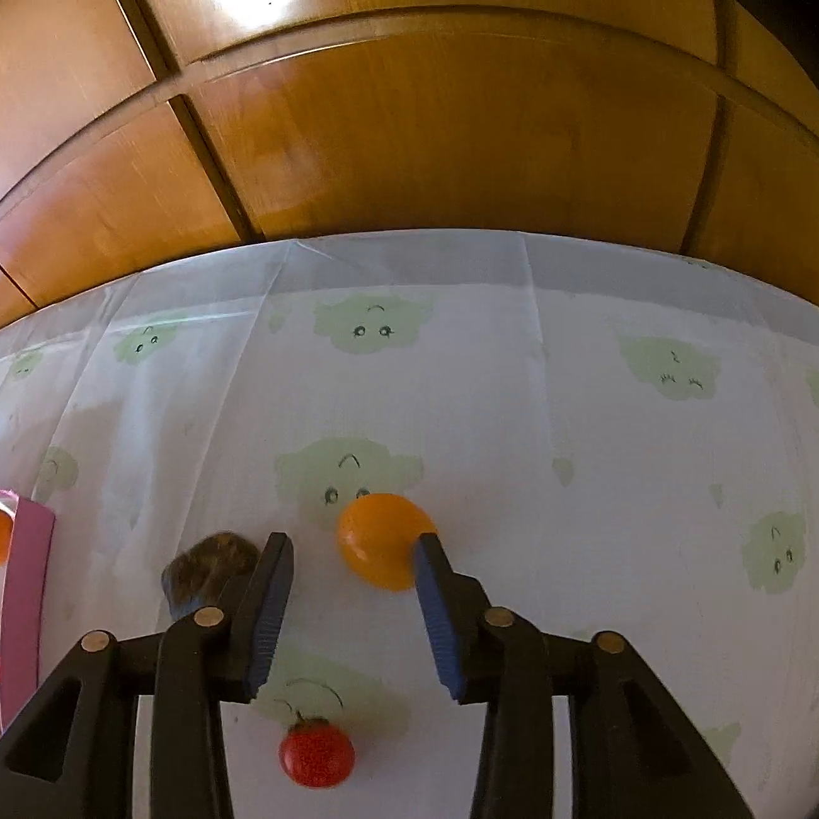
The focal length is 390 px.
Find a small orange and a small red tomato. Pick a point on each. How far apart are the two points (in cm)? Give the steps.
Small orange: pixel (378, 527), depth ≈ 13.4 cm
Small red tomato: pixel (315, 751), depth ≈ 10.3 cm
Gap in the image plane ≈ 8.1 cm
Depth gap = 13.4 − 10.3 = 3.1 cm
Total distance = √(gap in the image plane² + depth gap²) = √(8.1² + 3.1²) = 8.7 cm
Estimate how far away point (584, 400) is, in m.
0.161
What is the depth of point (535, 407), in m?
0.166
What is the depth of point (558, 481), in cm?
14.9
